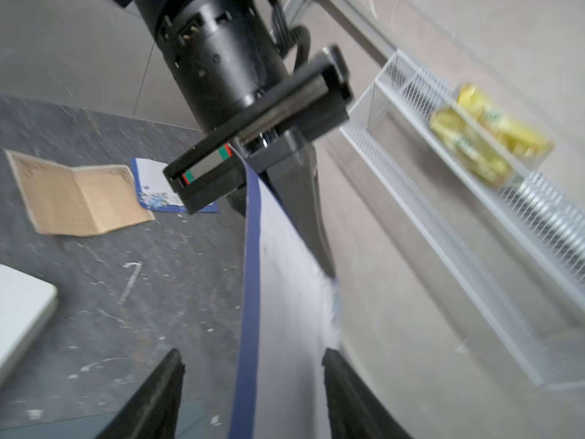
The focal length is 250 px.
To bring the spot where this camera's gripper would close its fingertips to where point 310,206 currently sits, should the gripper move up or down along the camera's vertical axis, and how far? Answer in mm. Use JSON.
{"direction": "up", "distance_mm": 56}

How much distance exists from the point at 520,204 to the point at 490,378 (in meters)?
0.27

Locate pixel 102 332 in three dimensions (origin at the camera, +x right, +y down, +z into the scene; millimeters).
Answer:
(-248, 137, 286)

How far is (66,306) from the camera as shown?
10.76 inches

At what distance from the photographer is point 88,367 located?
0.855 feet

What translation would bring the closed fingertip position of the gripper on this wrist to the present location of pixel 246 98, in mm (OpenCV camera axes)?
(-7, -99, 9)

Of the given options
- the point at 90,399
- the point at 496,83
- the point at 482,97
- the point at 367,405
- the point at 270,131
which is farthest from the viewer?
the point at 496,83

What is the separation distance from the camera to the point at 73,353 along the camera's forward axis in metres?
0.26

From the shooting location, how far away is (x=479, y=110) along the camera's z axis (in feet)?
1.12

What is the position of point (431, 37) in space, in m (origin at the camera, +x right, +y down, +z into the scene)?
(0.239, -0.298, 0.474)

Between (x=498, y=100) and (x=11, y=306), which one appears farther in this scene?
(x=498, y=100)

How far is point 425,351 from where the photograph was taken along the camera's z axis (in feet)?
1.68

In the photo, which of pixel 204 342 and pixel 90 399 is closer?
pixel 90 399

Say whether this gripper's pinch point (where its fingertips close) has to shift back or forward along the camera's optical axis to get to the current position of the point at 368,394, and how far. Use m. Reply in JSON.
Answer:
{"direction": "back", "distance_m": 0.024}

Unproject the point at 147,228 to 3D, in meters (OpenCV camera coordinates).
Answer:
(-0.258, 0.016, 0.402)

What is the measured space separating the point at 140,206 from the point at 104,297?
0.535ft

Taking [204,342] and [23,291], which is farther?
[204,342]

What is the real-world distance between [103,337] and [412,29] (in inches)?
27.00

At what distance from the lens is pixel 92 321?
285mm

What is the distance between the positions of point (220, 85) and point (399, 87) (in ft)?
1.38

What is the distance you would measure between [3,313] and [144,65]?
20.46 inches

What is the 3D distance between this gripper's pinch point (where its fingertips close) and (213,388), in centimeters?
32.6

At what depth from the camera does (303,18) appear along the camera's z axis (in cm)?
62.0

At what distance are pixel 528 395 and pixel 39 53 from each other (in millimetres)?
988

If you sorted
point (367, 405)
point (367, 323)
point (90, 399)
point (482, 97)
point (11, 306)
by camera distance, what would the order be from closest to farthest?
point (367, 405)
point (11, 306)
point (90, 399)
point (482, 97)
point (367, 323)

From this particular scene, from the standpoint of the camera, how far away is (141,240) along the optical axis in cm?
38.5

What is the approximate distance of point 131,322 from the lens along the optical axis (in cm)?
31.4
